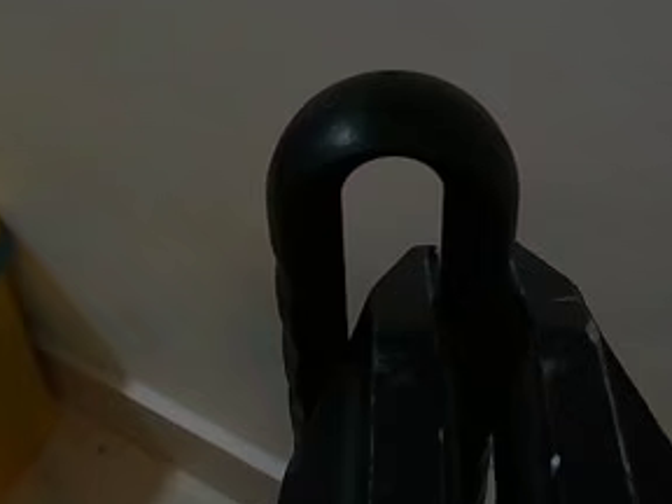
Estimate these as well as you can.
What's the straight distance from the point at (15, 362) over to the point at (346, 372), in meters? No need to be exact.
roughly 0.85 meters

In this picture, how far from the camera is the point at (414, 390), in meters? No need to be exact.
roughly 0.08 meters

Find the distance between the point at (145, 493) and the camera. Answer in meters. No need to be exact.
roughly 0.91 meters

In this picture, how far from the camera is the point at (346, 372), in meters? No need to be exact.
roughly 0.08 meters

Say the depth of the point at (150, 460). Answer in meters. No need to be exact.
roughly 0.93 meters

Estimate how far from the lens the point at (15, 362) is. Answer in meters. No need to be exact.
roughly 0.88 meters

